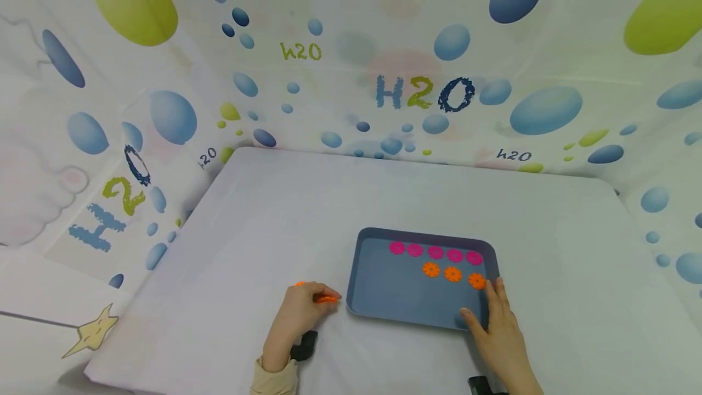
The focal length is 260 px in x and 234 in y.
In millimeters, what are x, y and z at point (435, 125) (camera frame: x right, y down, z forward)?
(180, -184, 617)

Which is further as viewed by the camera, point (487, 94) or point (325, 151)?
point (325, 151)

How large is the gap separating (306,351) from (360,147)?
52.3 cm

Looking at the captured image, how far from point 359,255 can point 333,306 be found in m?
0.124

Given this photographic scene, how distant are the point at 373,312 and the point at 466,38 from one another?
0.551 metres

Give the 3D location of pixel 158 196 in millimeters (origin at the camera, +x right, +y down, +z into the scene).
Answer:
(-392, -1, 513)

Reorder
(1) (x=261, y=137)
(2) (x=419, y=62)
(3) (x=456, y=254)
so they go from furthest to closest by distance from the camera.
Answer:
(1) (x=261, y=137), (3) (x=456, y=254), (2) (x=419, y=62)

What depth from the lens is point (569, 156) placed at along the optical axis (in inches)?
25.27

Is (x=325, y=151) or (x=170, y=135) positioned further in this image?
(x=325, y=151)

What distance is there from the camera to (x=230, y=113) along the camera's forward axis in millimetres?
680

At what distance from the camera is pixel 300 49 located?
1.648 feet

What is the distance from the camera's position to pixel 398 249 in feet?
1.806

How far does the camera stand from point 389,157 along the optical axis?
2.386 ft

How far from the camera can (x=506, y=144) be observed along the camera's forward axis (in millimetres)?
646

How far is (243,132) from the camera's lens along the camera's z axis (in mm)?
745

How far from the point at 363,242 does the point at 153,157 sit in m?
0.465

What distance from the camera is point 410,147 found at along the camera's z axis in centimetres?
69.0

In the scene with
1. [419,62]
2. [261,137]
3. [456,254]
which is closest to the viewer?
[419,62]

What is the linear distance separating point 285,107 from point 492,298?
1.996 feet

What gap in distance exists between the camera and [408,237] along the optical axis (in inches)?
21.85

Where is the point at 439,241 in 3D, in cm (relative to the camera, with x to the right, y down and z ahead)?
(16.9, 10.4, 55.1)

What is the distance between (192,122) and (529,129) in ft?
2.548

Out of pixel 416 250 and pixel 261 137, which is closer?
pixel 416 250
